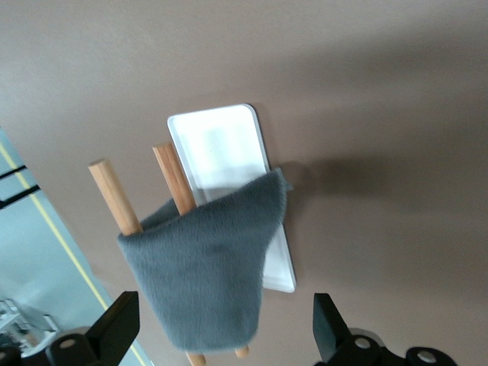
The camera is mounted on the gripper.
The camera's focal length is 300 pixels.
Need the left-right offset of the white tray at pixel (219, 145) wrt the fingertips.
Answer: 1.9cm left
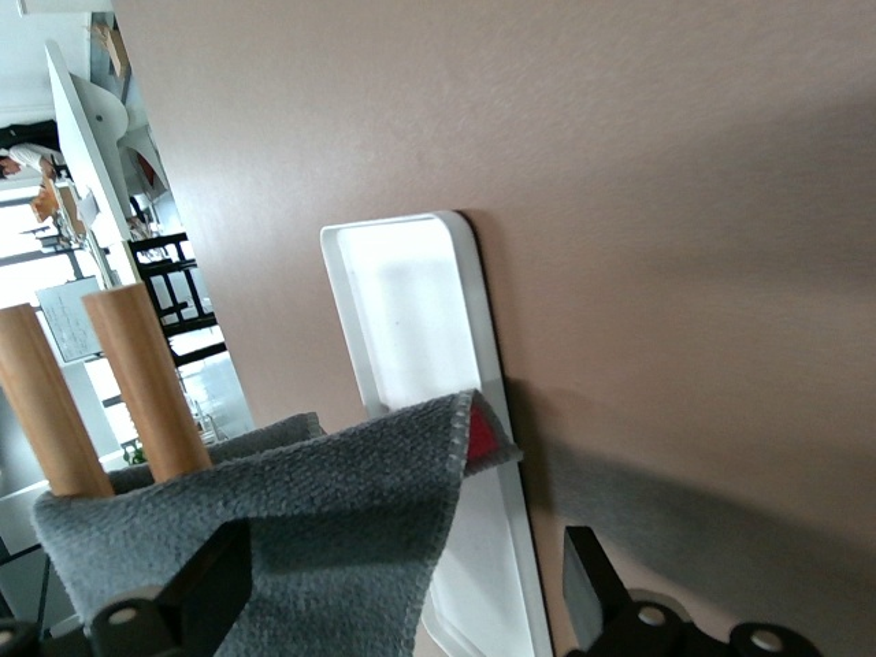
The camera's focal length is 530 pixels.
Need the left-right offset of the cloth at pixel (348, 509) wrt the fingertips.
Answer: 1.4cm left
